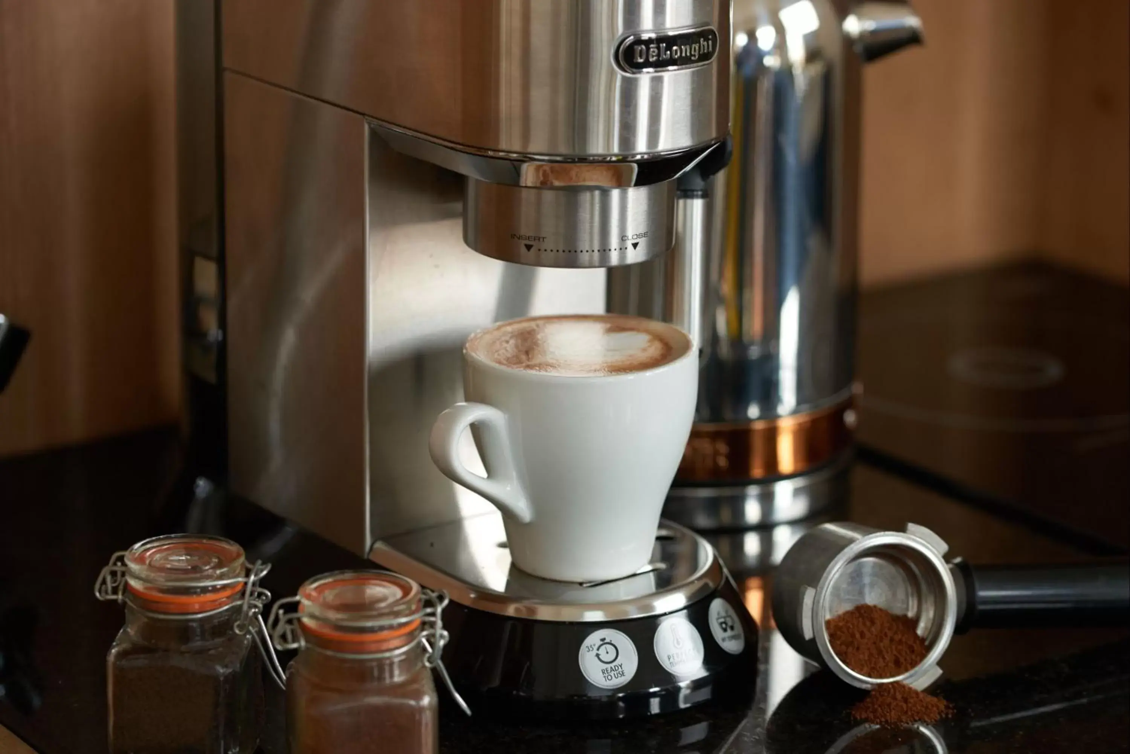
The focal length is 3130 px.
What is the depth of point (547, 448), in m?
1.14
